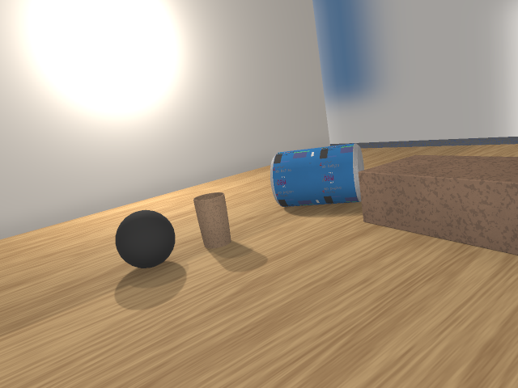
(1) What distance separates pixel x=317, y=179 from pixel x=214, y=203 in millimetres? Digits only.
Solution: 141
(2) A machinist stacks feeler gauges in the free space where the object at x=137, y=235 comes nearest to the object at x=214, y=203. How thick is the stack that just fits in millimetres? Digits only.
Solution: 29
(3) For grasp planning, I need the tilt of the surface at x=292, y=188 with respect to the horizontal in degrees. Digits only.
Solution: 81
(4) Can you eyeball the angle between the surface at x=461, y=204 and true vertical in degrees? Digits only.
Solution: 0
